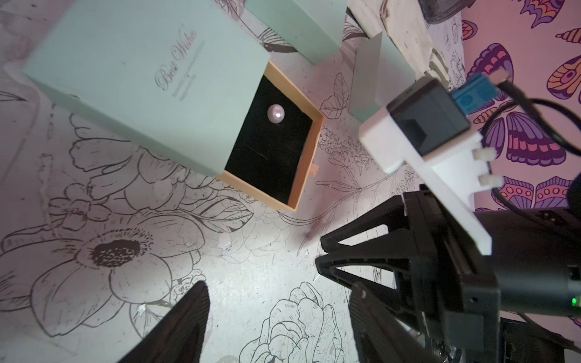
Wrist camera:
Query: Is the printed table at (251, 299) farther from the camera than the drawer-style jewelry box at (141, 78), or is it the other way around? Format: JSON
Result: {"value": "printed table"}
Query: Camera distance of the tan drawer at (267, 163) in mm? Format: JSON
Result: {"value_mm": 163}
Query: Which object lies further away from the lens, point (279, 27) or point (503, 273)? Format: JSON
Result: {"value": "point (279, 27)"}
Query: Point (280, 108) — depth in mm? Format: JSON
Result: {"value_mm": 158}
